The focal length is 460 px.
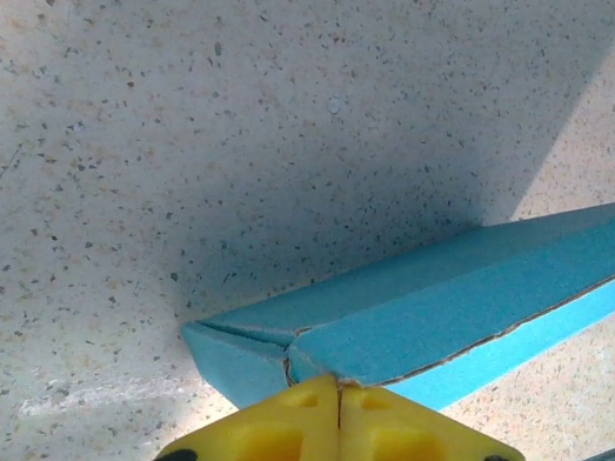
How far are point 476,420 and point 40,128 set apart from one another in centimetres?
33.2

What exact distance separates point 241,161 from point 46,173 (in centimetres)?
8.1

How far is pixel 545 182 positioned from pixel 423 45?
0.145 meters

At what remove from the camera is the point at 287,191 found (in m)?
0.235

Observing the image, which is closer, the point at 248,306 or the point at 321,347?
the point at 321,347

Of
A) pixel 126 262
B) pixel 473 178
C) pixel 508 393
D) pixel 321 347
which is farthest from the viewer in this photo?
pixel 508 393

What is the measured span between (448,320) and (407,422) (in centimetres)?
5.0

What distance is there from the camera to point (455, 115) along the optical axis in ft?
0.904

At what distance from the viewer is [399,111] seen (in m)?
0.257

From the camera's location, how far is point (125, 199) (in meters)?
0.202

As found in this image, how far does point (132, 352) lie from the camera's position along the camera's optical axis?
0.214m

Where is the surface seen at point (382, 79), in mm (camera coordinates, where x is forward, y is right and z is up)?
(249, 41, 82)

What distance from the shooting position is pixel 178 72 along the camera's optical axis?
20.2cm

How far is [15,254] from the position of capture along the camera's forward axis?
7.37 inches

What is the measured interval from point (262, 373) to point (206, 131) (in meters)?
0.119

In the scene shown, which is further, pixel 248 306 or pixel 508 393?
pixel 508 393

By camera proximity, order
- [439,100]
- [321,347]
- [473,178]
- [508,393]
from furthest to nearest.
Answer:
1. [508,393]
2. [473,178]
3. [439,100]
4. [321,347]

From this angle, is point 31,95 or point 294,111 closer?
point 31,95

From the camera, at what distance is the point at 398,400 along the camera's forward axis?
78 millimetres

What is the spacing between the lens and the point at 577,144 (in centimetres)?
33.5

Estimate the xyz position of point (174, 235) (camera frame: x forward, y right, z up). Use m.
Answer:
(0.214, -0.061, -0.002)

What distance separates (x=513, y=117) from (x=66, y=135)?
26.1cm

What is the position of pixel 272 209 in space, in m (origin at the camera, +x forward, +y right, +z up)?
(0.233, -0.018, 0.010)
